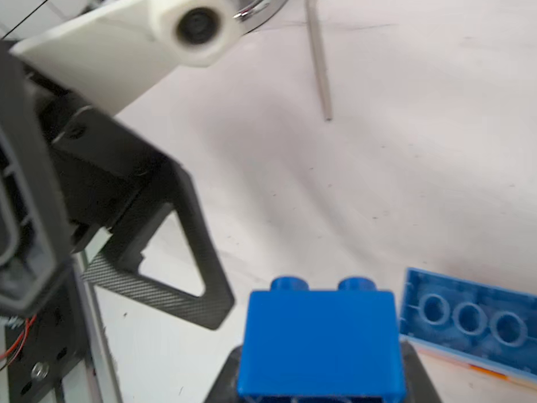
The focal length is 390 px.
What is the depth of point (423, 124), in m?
0.298
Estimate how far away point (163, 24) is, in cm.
15.7
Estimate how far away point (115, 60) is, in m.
0.165
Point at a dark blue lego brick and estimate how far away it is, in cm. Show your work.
Pixel: (321, 364)
Opposite edges: (242, 347), (401, 358)
Size in pixels = √((401 - 242)² + (358 - 347)²) = 159 px
Real size ≈ 3.1 cm
Depth = focal length × real size / size in pixels = 390 × 3.1 / 159 = 7.6 cm
